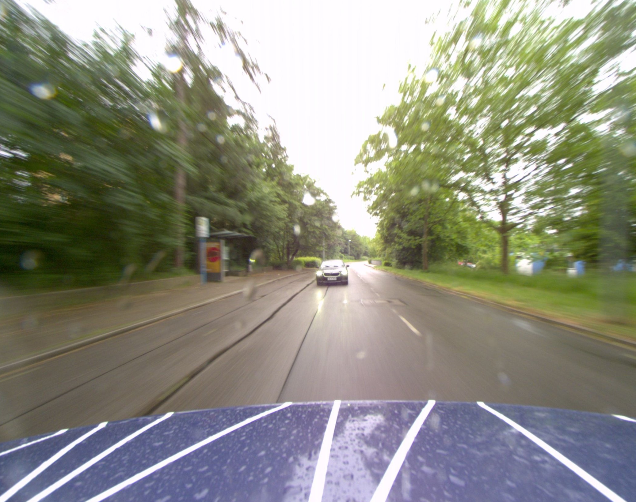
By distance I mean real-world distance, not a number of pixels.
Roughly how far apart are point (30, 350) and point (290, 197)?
76.1 feet

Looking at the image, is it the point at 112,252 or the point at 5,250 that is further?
the point at 112,252

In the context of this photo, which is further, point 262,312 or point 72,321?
point 262,312

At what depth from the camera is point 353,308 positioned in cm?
914

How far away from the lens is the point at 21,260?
7287 millimetres

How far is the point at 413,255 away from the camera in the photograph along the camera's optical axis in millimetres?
31726

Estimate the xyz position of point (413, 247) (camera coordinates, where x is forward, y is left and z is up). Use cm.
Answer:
(2971, -1049, 34)

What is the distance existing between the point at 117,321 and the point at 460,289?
506 inches

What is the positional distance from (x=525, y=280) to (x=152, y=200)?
49.2 ft

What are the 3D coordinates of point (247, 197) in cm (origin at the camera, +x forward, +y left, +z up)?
(2324, 557, 425)

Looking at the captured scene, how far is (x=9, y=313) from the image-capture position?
6764mm

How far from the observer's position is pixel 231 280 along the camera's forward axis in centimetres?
1822

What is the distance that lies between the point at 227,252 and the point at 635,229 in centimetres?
2697

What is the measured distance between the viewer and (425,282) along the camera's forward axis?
16.9m

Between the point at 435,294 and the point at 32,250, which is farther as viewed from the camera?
the point at 435,294

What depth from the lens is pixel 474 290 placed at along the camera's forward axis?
38.3 ft

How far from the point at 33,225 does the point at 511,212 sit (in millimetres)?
20452

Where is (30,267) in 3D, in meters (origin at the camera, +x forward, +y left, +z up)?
(7.45, 7.07, -0.42)

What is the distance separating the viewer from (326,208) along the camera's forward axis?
3345 cm

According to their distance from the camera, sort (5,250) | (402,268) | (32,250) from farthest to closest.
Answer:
(402,268)
(32,250)
(5,250)

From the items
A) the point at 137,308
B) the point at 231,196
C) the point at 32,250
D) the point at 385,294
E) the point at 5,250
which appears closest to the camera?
the point at 5,250

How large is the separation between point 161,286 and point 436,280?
1454cm

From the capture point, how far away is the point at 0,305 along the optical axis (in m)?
6.70
